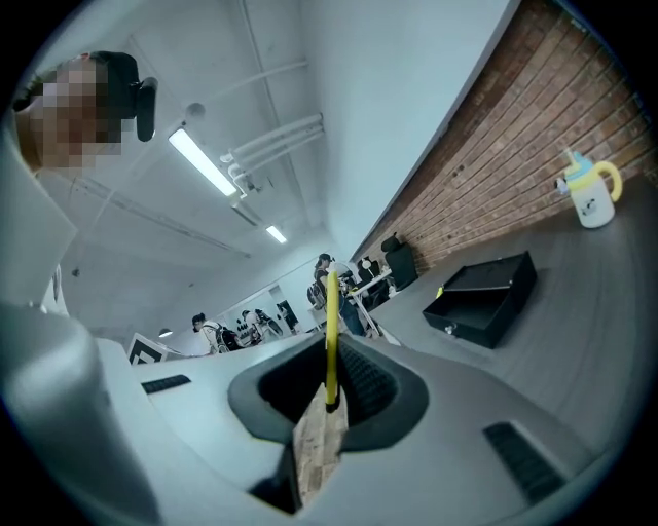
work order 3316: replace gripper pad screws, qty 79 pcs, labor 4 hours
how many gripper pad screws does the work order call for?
79 pcs

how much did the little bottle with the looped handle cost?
can't tell from the photo

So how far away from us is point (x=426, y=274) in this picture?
0.93 metres.

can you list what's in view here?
there's a gripper, an open box, a bottle with a handle, a table, a brick wall, ceiling lights, an office chair and several people.

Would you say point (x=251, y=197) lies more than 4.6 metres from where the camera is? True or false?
False.

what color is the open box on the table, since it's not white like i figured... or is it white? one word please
black

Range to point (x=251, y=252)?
4.89 metres.

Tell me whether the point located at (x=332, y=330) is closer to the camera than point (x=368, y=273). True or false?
True.

